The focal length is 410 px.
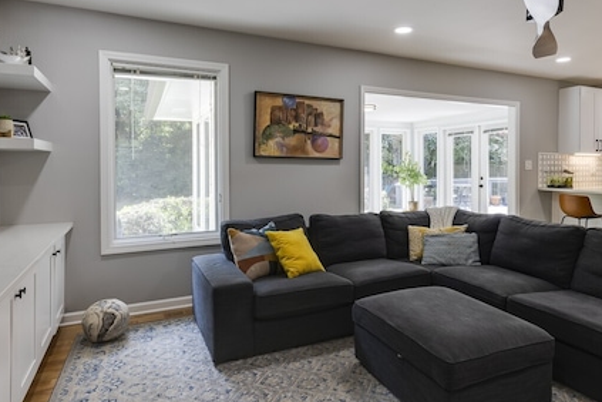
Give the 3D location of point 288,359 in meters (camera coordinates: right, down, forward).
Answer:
(-0.07, 1.07, 2.93)

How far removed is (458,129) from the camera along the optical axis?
800 cm

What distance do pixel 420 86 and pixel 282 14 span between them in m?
2.10

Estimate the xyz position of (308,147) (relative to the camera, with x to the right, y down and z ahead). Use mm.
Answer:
(91, -559, 4226)

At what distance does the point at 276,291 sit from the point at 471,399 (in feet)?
4.71

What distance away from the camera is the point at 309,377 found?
8.77 feet

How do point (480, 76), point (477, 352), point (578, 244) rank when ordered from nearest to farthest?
point (477, 352) < point (578, 244) < point (480, 76)

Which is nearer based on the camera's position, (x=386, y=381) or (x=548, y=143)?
(x=386, y=381)

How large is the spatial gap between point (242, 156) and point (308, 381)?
215 cm

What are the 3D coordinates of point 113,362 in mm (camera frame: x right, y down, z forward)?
(-1223, 1057, 2985)

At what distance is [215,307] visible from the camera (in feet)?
9.32

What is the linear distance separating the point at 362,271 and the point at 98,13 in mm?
3033

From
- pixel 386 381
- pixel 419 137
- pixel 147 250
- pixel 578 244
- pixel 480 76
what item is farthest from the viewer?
pixel 419 137

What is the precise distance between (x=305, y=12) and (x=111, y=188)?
2193 millimetres

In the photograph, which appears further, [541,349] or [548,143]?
[548,143]

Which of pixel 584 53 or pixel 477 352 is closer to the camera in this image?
pixel 477 352

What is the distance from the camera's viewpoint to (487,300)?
290cm

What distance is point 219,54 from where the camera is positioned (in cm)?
387

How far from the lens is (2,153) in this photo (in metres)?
3.38

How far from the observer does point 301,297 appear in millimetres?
3003

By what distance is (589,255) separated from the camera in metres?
2.73

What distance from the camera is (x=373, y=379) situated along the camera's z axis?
260 cm

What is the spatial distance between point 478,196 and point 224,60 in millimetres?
5881
